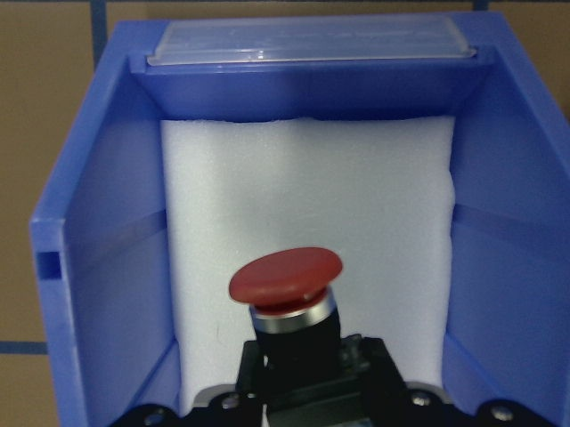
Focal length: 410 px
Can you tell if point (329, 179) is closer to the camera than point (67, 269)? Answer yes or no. No.
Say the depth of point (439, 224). 0.250 meters.
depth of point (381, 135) 0.242 meters.
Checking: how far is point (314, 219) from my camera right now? 0.250 meters.
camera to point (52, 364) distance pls 0.151 meters.
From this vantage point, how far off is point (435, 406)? 0.105 meters.
